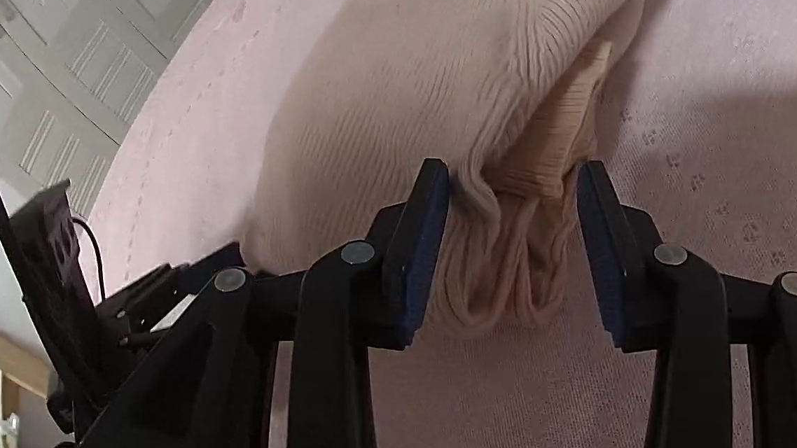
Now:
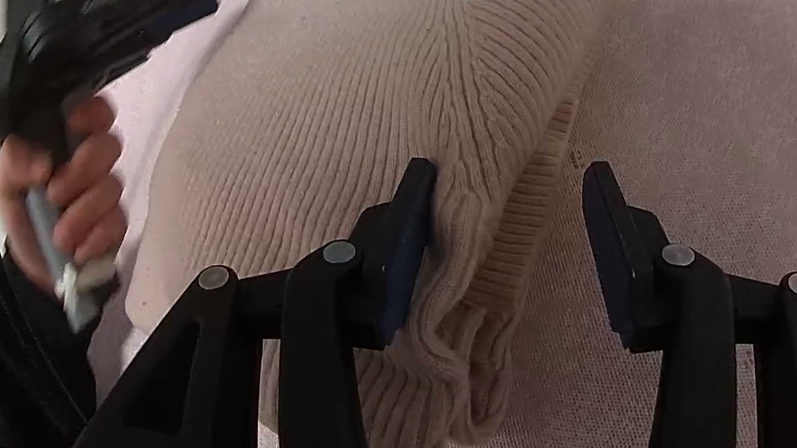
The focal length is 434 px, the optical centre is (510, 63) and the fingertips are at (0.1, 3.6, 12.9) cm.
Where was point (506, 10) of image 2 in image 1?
[563, 6]
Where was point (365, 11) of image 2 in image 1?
[450, 8]
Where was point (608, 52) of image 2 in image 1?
[641, 36]
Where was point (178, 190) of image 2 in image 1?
[290, 156]
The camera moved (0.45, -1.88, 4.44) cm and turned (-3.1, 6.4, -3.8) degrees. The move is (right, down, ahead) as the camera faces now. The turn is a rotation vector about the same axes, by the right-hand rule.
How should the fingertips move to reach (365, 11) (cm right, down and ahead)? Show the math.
Same point in image 1: (450, 8)
Lens distortion: too large to triangulate
Depth by eye: about 17.7 cm
Right of the camera: about -6.2 cm
Down from the camera: about -2.2 cm
Offset = (right, down, depth) - fingertips = (-6.2, -2.2, 17.7) - (0.1, 3.6, 12.9) = (-6.3, -5.8, 4.8) cm
Is that point where the fingertips would close? no
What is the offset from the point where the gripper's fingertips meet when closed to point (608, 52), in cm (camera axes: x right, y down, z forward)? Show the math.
Same point in image 1: (641, 36)
Lens distortion: small
With the camera's turn undone = (641, 36) rotated by (3.1, -6.4, 3.8) degrees = (592, 20)
Shift in y = 20 - 52 = -32 px
Pixels from centre = 20 - 63 = -43 px
Depth = (focal length * move down - pixels from centre * move ahead) / shift = (434 * (-1.88) - (-43) * 4.44) / (-32) = (-815.92 - (-190.92)) / (-32) = -625 / (-32) = 19.5 cm
Right of the camera = (x - centre x) * depth / focal length = (608 - 510) * 19.5 / 434 = 4.4 cm
Down from the camera = (y - centre y) * depth / focal length = (52 - 63) * 19.5 / 434 = -0.5 cm
Offset = (right, down, depth) - fingertips = (4.4, -0.5, 19.5) - (0.1, 3.6, 12.9) = (4.3, -4.1, 6.6) cm
Is that point where the fingertips would close? no
